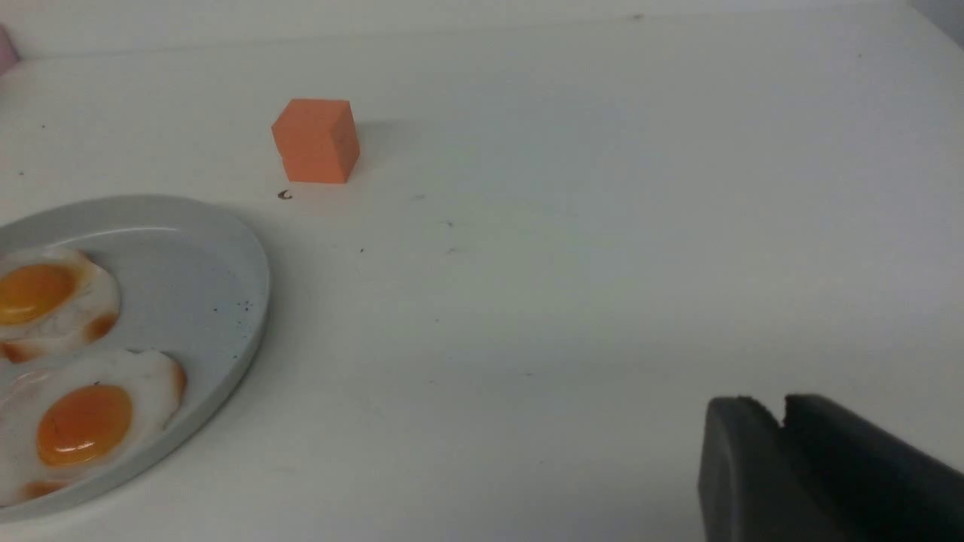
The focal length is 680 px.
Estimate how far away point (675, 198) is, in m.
0.371
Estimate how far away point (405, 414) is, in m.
0.278
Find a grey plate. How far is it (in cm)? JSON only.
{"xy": [178, 251], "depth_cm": 35.9}
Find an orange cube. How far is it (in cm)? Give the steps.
Pixel: (312, 129)
Endpoints: (275, 139), (358, 142)
Span in the image = √((358 − 275)² + (142 − 139)²) = 83 px
Actual span ≈ 4.8 cm
Depth = focal length × actual span / span in the image = 680 × 4.8 / 83 = 39.3 cm
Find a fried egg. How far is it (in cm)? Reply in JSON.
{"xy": [58, 290], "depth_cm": 33.2}
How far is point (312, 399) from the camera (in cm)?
28.6
